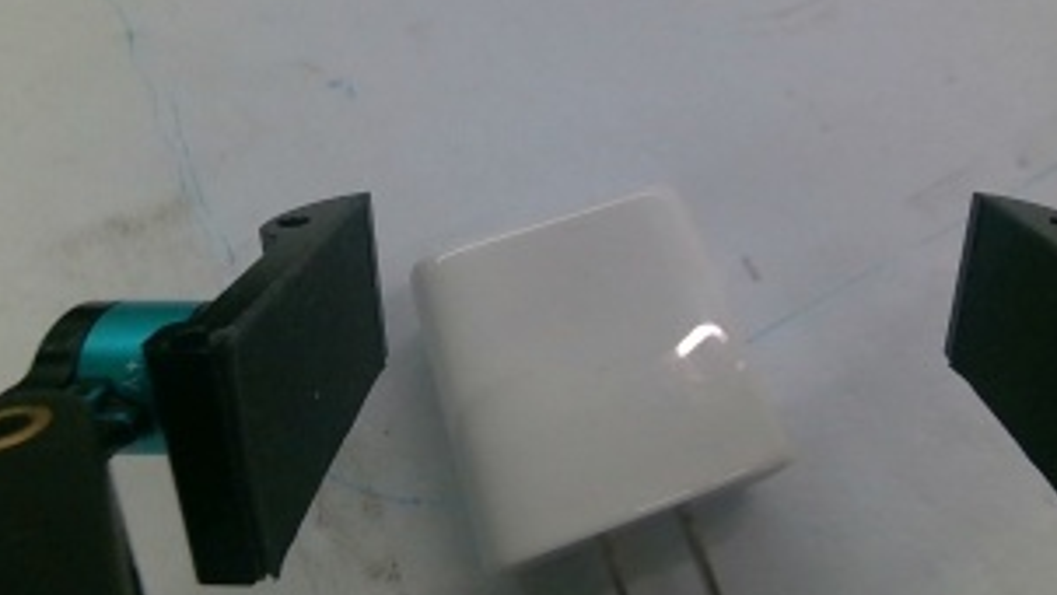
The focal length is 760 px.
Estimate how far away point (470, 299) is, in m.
0.120
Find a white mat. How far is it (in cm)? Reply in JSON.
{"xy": [838, 36], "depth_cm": 17.6}
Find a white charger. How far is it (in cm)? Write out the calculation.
Location: (603, 372)
Edges: (455, 471), (755, 375)
Apparent size = sqrt((755 - 455)^2 + (471 - 375)^2) = 315 px
Real size ≈ 4.7 cm
Distance from the camera = focal length * real size / apparent size = 760 * 4.7 / 315 = 11.3 cm
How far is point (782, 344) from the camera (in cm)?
14.3
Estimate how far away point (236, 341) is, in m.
0.070
